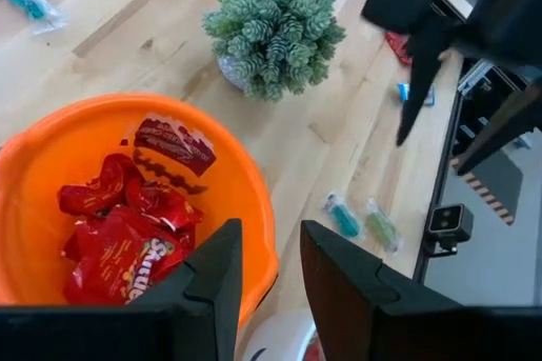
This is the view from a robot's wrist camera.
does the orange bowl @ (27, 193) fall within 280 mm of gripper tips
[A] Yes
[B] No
[A]
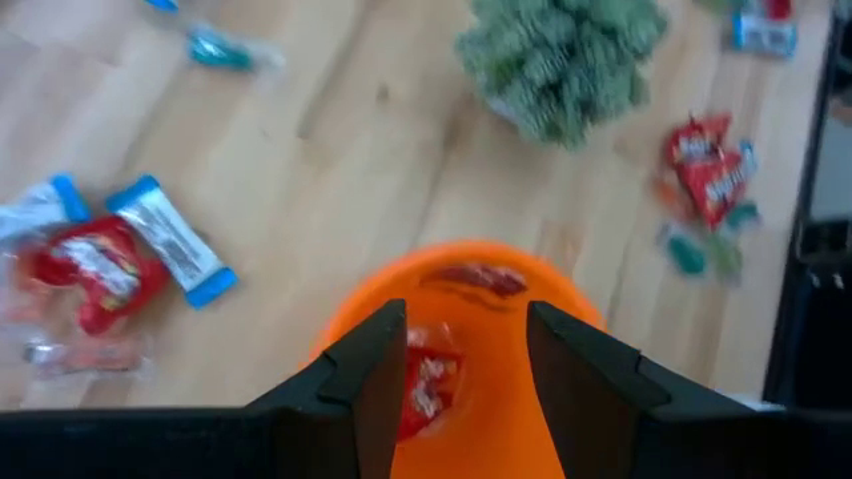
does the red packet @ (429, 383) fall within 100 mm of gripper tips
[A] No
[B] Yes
[A]
